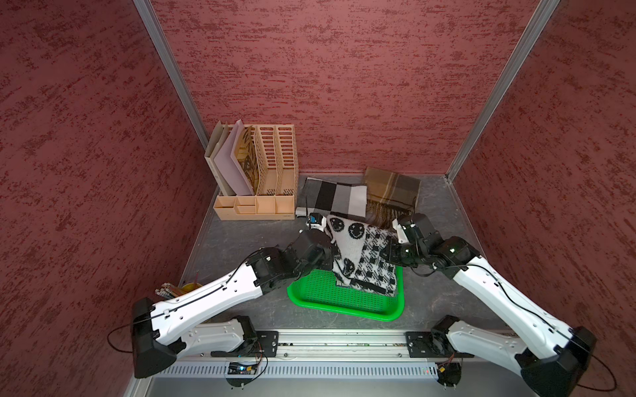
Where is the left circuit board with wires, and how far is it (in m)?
(234, 368), 0.731 m
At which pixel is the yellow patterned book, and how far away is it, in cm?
(245, 156), 101.2 cm
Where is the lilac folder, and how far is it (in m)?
(236, 181), 1.012 m
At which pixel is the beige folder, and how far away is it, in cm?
(225, 190), 99.3 cm
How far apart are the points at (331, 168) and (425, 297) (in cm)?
72.2
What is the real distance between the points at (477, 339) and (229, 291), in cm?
57.5
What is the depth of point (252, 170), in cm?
106.6
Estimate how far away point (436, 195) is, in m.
1.162
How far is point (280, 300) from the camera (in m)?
0.844
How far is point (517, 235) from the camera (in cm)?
83.0
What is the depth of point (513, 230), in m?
0.863
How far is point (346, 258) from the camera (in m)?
0.781
